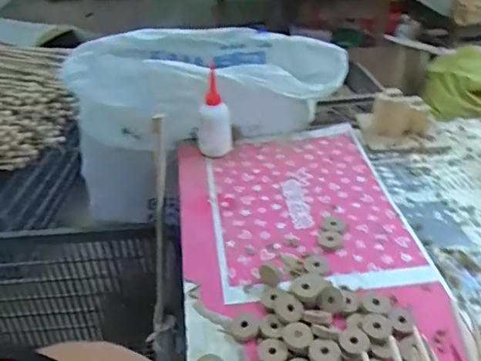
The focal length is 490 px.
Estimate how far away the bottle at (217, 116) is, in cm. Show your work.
Opposite edges: (211, 64), (217, 157)
Actual size ~ 17.3 cm
Size in pixels = sqrt((217 - 211)**2 + (157 - 64)**2) = 93 px
Distance from the camera = focal length * actual size / size in pixels = 490 * 17.3 / 93 = 91.2 cm
